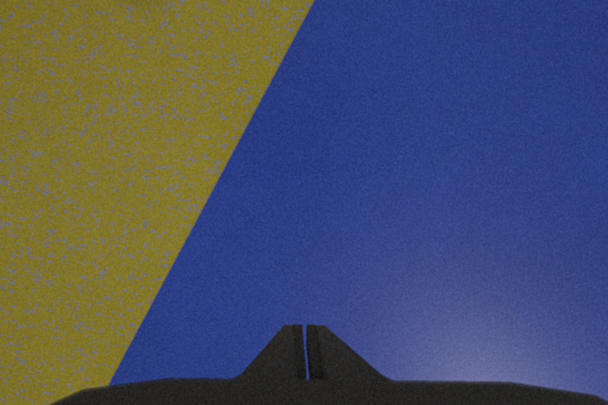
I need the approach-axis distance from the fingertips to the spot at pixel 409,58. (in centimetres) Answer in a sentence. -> Depth-wise, along the approach, the spot at pixel 409,58 lies in front of the fingers by 8.3 centimetres.
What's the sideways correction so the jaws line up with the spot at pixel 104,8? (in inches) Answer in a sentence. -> To line the gripper up with the spot at pixel 104,8, it needs to move 2.8 inches to the left.
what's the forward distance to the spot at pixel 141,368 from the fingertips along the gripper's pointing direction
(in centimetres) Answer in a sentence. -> Depth-wise, along the approach, the spot at pixel 141,368 lies in front of the fingers by 8.8 centimetres.
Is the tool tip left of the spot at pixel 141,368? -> No
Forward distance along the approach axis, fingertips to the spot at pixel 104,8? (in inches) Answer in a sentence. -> In the gripper's forward direction, the gap from the tips to the spot at pixel 104,8 measures 3.4 inches.
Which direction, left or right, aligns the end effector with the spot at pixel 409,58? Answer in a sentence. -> Aligning the TCP with the spot at pixel 409,58 requires a shift to the right.
